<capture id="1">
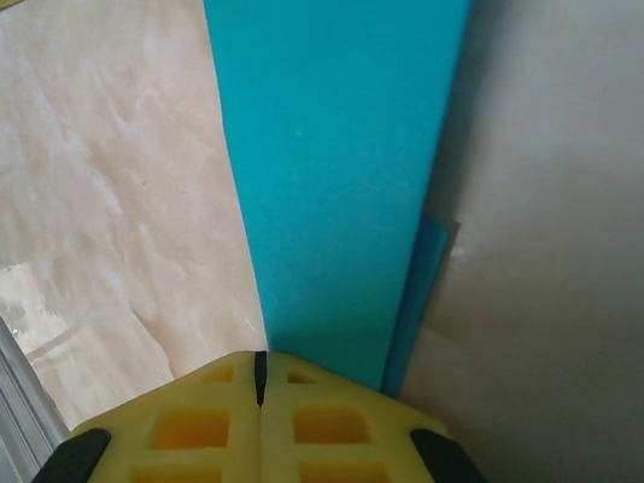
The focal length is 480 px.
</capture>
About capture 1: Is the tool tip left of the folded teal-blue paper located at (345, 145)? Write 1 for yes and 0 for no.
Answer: 1
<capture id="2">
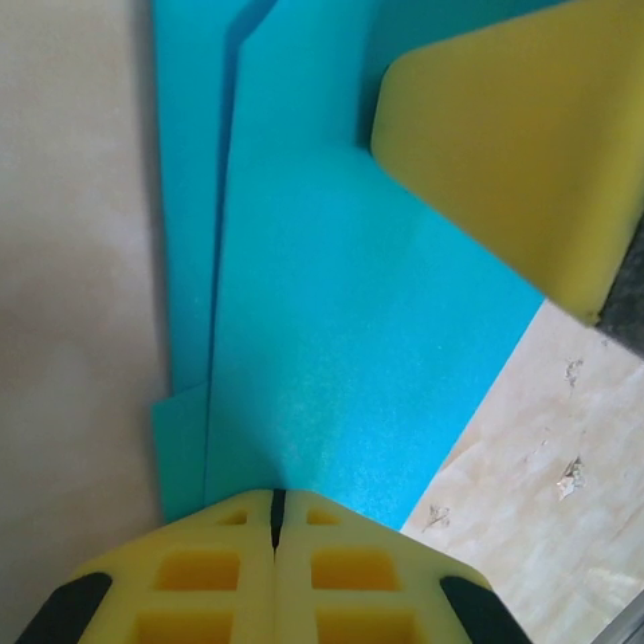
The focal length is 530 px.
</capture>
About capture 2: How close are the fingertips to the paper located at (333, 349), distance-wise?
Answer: About 0.032 m.
